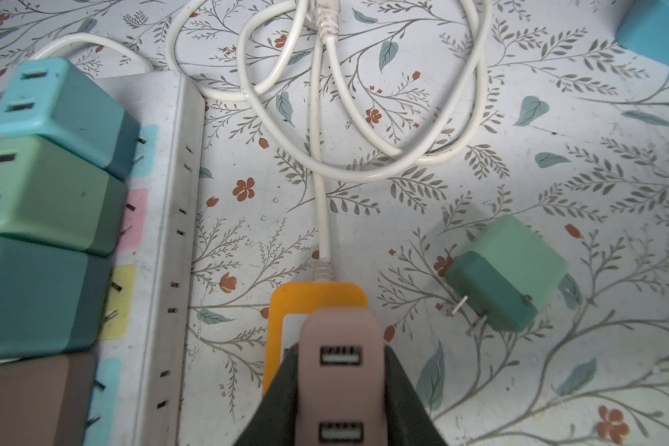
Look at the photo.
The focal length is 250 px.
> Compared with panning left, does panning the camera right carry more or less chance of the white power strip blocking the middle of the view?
Less.
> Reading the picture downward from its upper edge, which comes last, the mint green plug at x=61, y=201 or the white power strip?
The white power strip.
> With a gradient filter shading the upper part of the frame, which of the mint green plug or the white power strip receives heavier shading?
The mint green plug.
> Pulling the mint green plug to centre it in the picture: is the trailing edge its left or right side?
Left.
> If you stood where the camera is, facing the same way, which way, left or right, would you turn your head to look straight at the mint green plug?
Left.
